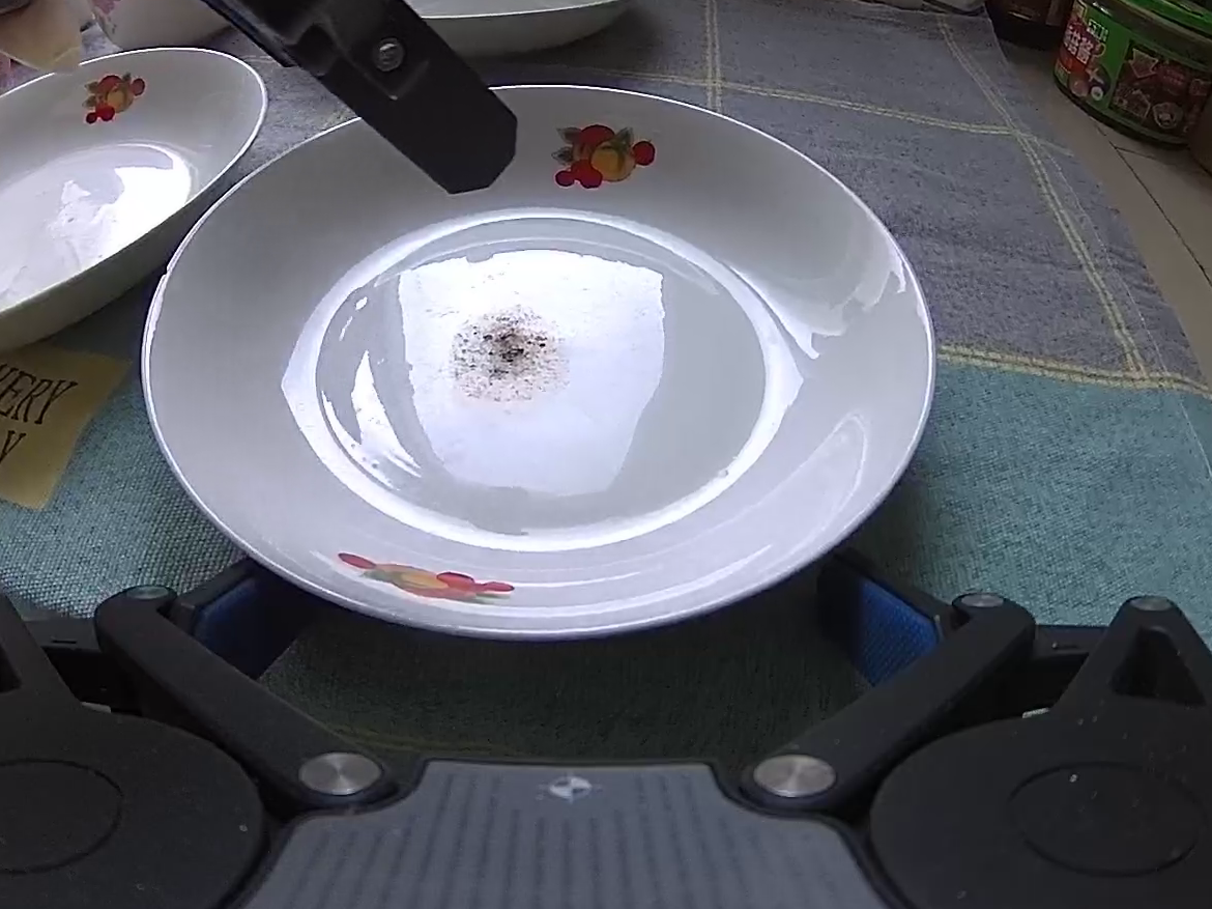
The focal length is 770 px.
1. If this photo were flipped horizontally, which side of the green-lidded jar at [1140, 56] would the brown stain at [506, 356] appear on, right or left?
right
2. If I nudge the brown stain closer to the green-lidded jar, which way does it travel in the photo, right or left?
right
3. Calling sorted(objects, key=lambda o: o.y) on pixel coordinates with y pointing down, which is last, the green-lidded jar or the brown stain?
the brown stain
4. Starting a slow downward pan at the top of the picture, which would a viewer see before the other: the green-lidded jar or the brown stain?
the green-lidded jar
